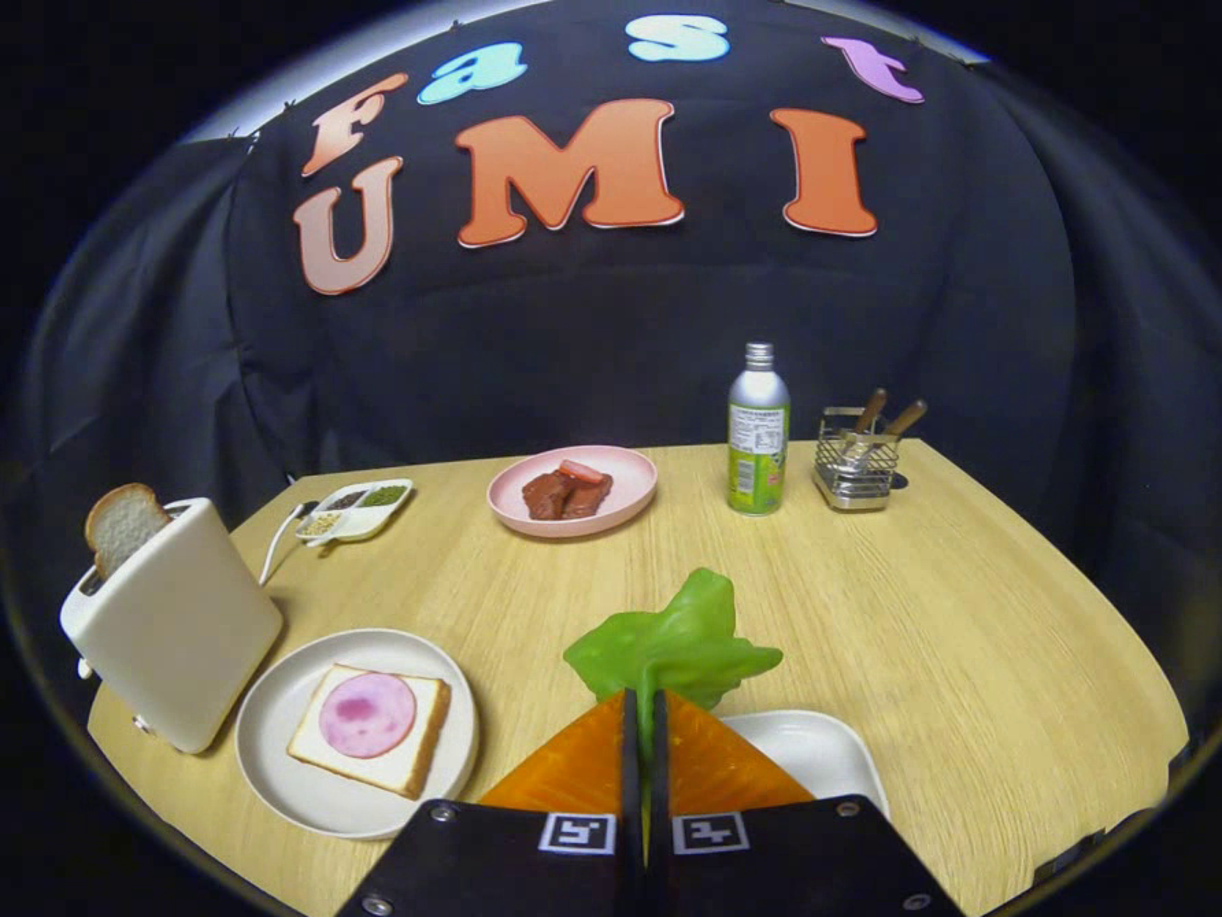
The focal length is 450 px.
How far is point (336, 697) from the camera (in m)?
0.23
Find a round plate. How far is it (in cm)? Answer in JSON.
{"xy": [632, 470], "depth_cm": 59.5}
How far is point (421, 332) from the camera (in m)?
0.69
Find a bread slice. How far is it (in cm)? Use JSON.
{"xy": [395, 769], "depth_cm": 18.8}
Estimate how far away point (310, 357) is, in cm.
73.8
